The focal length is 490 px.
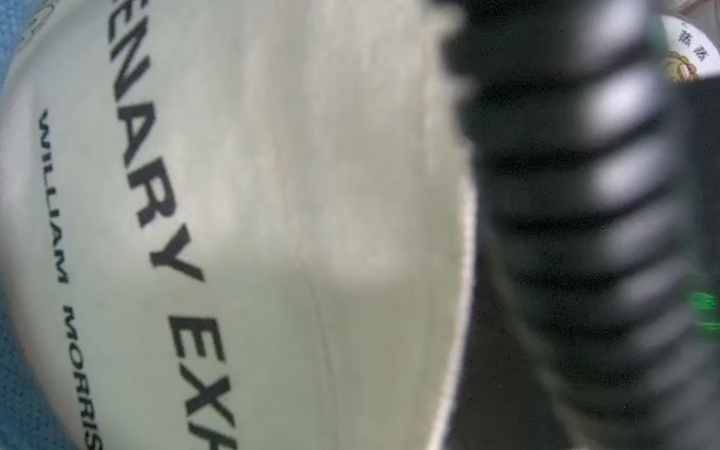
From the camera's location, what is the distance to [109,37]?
0.108m

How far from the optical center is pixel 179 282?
0.327ft

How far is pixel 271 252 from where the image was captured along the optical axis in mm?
88

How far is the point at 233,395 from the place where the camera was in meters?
0.098

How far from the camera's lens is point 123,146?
0.104m

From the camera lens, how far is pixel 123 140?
0.339 feet
